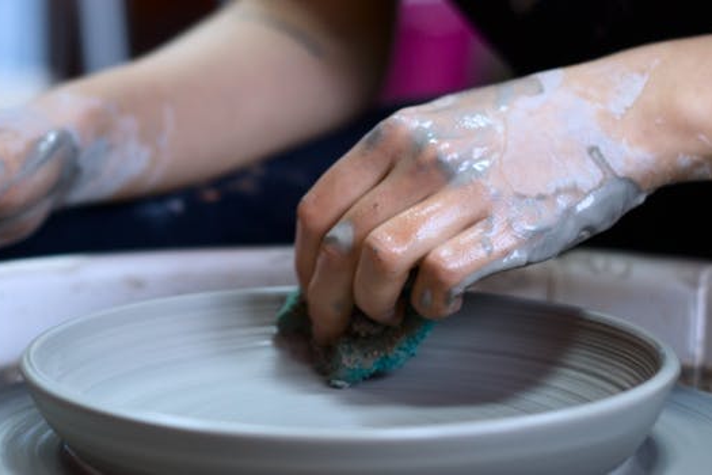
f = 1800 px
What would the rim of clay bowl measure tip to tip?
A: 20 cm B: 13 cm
A
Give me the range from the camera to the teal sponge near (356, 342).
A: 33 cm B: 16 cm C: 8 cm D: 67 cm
D
